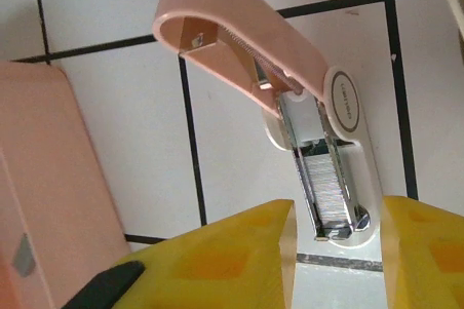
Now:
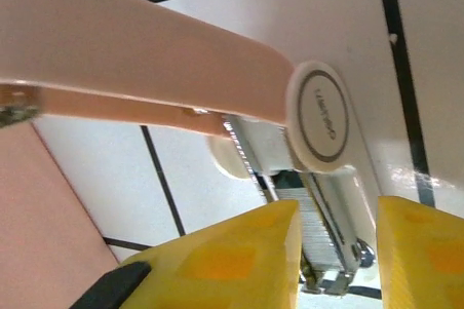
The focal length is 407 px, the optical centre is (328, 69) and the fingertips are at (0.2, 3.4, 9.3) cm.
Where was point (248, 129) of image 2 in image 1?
[291, 109]
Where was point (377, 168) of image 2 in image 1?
[375, 153]
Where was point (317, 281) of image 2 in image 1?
[325, 235]
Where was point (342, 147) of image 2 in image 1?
[355, 125]
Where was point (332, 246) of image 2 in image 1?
[341, 202]
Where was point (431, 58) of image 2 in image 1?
[418, 71]
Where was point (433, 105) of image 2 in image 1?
[418, 103]
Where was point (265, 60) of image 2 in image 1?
[314, 55]
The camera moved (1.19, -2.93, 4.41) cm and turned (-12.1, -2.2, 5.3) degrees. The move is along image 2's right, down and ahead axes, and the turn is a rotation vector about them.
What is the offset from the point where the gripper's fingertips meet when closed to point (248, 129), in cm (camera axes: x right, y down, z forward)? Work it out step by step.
In image 1: (291, 109)
Lens distortion: small
Corrected for the turn = (291, 109) rotated by (12.1, 2.2, -5.3) degrees = (307, 25)
Shift in y = 25 - 129 = -104 px
Pixels from centre = 25 - 69 = -44 px
Depth = (focal length * move down - pixels from centre * move ahead) / shift = (407 * (-2.93) - (-44) * 4.41) / (-104) = (-1192.51 - (-194.04)) / (-104) = -998.47 / (-104) = 9.6 cm
Right of the camera = (x - centre x) * depth / focal length = (248 - 328) * 9.6 / 407 = -1.9 cm
Down from the camera = (y - centre y) * depth / focal length = (129 - 69) * 9.6 / 407 = 1.4 cm
Offset = (right, down, depth) - fingertips = (-1.9, 1.4, 9.6) - (0.2, 3.4, 9.3) = (-2.1, -2.0, 0.3) cm
Between the fingers? maybe
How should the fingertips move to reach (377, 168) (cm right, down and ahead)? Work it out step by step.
In image 1: (375, 153)
Lens distortion: small
Corrected for the turn = (375, 153) rotated by (12.1, 2.2, -5.3) degrees = (393, 61)
Shift in y = 61 - 168 = -107 px
Pixels from centre = 61 - 69 = -8 px
Depth = (focal length * move down - pixels from centre * move ahead) / shift = (407 * (-2.93) - (-8) * 4.41) / (-107) = (-1192.51 - (-35.28)) / (-107) = -1157.23 / (-107) = 10.8 cm
Right of the camera = (x - centre x) * depth / focal length = (377 - 328) * 10.8 / 407 = 1.3 cm
Down from the camera = (y - centre y) * depth / focal length = (168 - 69) * 10.8 / 407 = 2.6 cm
Offset = (right, down, depth) - fingertips = (1.3, 2.6, 10.8) - (0.2, 3.4, 9.3) = (1.1, -0.8, 1.5) cm
Between the fingers? no
